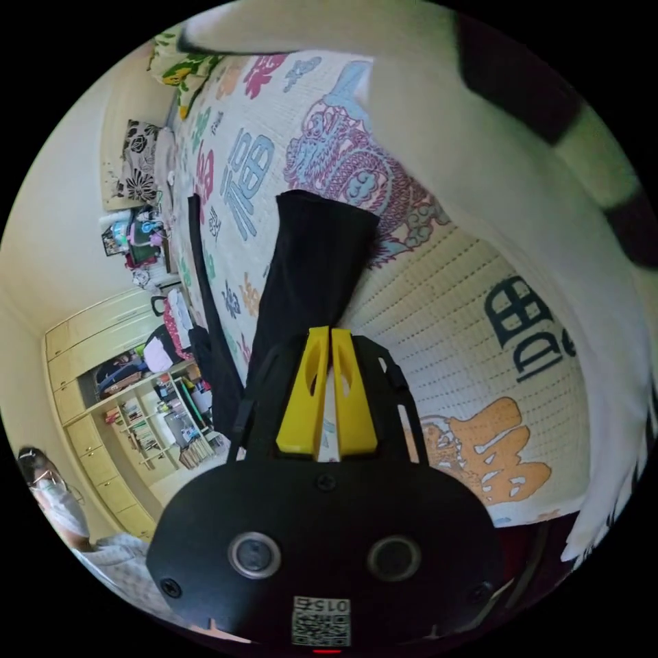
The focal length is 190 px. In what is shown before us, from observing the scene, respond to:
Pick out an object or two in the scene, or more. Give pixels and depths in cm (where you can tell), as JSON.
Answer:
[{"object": "quilt", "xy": [466, 329], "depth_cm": 10.2}, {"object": "person", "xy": [55, 493]}]

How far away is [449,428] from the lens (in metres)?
0.13

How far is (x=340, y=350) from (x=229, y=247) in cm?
27.6

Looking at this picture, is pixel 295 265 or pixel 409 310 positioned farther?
pixel 295 265

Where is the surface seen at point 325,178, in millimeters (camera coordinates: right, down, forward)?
(-4, -122, 122)

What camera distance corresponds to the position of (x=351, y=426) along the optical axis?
0.215 ft

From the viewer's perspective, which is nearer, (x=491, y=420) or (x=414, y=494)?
(x=414, y=494)

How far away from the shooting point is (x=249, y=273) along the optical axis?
0.25m

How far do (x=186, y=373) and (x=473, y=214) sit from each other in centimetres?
270.9

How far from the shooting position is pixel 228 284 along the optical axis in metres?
0.32

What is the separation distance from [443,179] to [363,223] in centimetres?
5.7

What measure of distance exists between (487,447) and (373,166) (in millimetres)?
224

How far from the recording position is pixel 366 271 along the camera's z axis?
5.29 inches

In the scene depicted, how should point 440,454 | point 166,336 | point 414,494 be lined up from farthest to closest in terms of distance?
point 166,336 → point 440,454 → point 414,494

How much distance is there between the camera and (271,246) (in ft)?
0.64

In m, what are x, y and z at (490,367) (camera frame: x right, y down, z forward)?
(0.101, 0.021, 0.098)

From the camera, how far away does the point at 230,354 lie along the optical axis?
19.12 inches

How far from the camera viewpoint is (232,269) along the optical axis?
28.7 centimetres
